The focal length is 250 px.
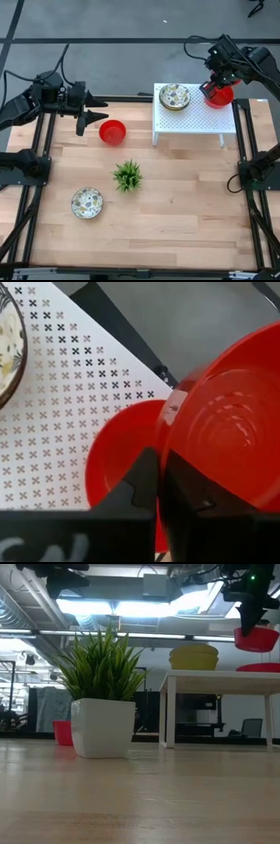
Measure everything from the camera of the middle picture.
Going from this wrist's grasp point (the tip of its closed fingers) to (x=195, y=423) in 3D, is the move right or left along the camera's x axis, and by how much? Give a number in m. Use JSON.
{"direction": "right", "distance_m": 0.024}

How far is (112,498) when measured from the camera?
0.064 m

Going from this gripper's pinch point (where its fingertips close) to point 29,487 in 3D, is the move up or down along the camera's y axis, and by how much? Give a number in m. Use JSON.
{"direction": "down", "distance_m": 0.041}

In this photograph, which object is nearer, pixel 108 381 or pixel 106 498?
pixel 106 498

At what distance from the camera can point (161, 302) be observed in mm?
1454

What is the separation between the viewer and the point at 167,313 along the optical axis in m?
1.455

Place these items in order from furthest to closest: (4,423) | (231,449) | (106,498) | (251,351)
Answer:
1. (4,423)
2. (231,449)
3. (251,351)
4. (106,498)

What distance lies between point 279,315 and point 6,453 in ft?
6.269

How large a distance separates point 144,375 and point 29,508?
0.167 metres

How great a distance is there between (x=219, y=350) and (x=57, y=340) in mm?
1443

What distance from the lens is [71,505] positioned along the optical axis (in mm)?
236

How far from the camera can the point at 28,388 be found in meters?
0.226

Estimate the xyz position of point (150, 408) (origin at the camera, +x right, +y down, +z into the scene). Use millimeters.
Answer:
(9, -12, 222)

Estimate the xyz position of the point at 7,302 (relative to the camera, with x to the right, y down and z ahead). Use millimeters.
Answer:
(-90, -81, 168)

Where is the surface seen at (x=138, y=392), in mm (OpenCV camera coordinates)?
(-1, -29, 253)

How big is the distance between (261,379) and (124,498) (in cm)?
11.8

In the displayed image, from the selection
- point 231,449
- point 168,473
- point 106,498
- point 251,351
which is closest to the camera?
point 106,498

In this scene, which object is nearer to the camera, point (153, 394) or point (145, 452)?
point (145, 452)

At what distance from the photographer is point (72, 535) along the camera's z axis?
0.116ft

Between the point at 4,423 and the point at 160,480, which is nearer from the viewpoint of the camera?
the point at 160,480

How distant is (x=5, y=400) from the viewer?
17.1 centimetres

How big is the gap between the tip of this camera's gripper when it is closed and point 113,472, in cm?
12.0

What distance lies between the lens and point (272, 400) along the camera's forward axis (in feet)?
0.498

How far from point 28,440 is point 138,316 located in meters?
1.331

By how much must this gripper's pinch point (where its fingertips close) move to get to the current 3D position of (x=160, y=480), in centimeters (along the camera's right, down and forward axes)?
(0.1, 0.1, -2.0)

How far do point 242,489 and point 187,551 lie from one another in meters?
0.106

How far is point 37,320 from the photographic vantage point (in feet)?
0.767
